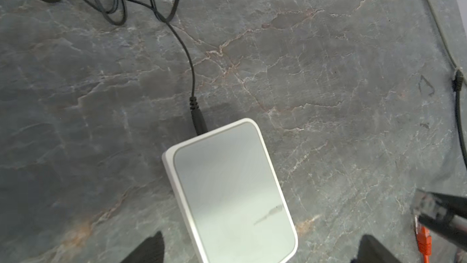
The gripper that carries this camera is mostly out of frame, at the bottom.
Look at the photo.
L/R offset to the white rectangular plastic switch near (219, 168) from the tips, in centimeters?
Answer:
Left: 2.3 centimeters.
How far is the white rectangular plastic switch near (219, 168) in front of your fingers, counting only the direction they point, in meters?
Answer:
About 0.064 meters.
